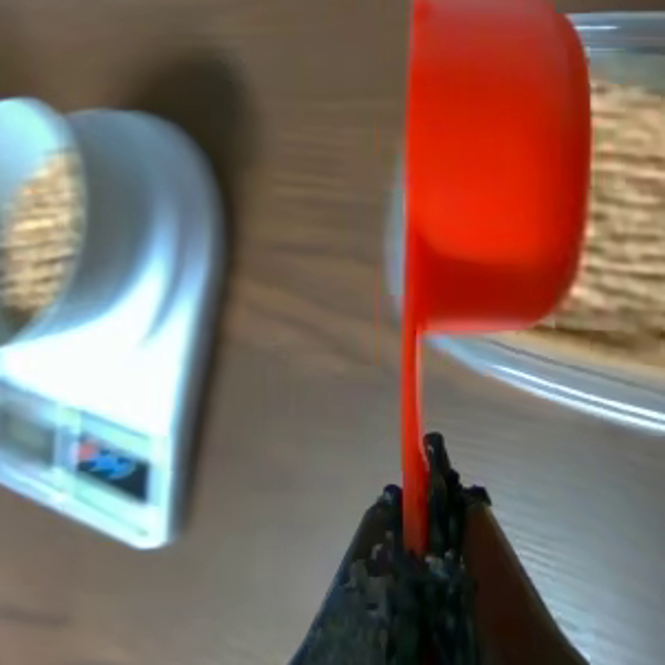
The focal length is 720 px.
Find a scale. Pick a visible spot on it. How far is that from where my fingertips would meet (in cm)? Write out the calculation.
Where the fingertips would meet: at (405, 562), depth ≈ 9.5 cm
Scale: at (89, 379), depth ≈ 38.1 cm
Forward = object depth - fingertip depth = 38.1 - 9.5 = 28.6 cm
Right of the fingertips ≈ -17.0 cm
Down from the fingertips ≈ 0.8 cm
Distance = √(forward² + right² + down²) = √(28.6² + (-17.0)² + 0.8²) = 33.3 cm
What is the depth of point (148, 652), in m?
0.379
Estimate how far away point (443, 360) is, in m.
0.315
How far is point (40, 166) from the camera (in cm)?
37.4
